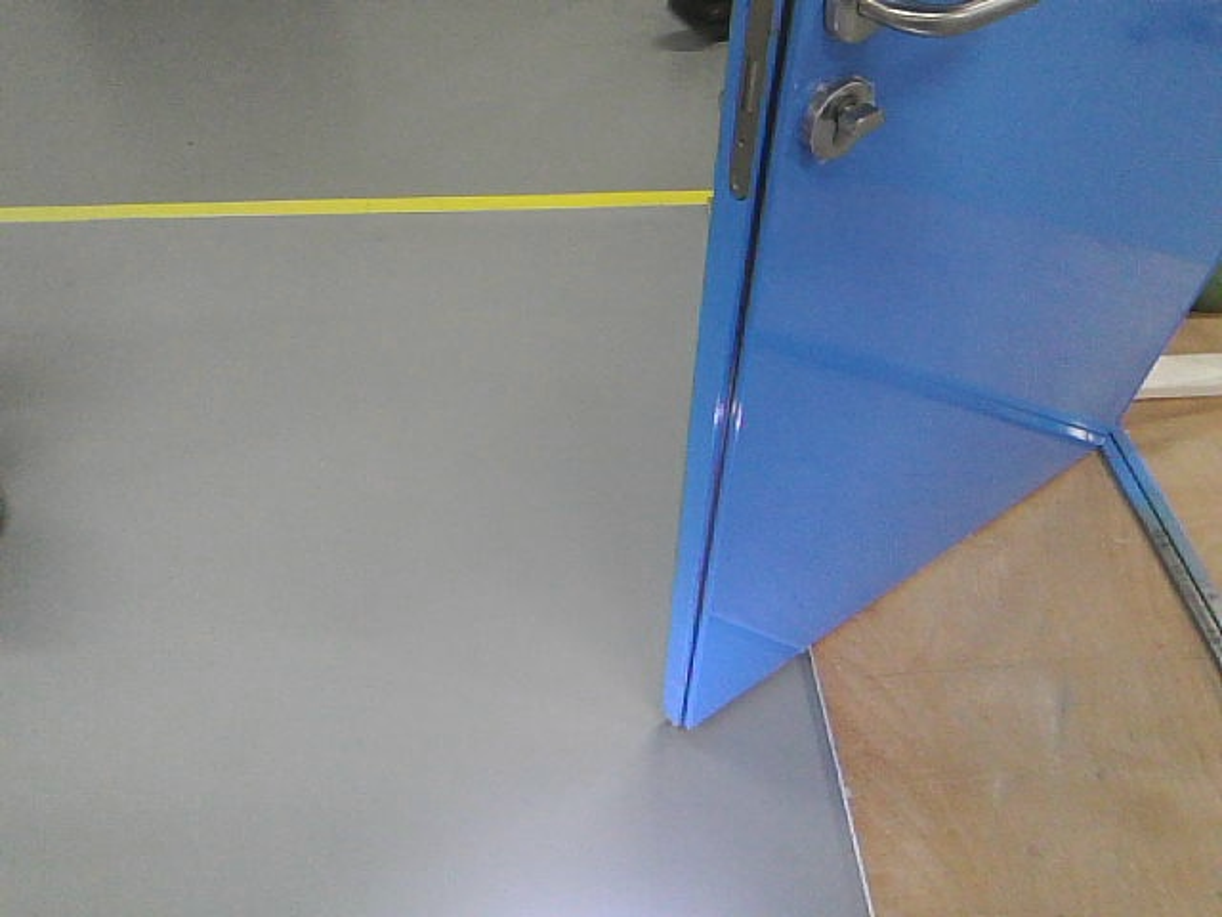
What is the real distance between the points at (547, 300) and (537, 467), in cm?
44.6
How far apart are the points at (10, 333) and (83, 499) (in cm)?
48.9
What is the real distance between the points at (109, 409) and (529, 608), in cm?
93.2
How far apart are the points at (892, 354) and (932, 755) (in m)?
0.663
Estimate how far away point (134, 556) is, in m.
1.545
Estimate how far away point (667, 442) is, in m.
1.696
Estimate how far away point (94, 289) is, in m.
2.026
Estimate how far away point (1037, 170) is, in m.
0.860
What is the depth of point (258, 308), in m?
1.968
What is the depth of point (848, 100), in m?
0.616
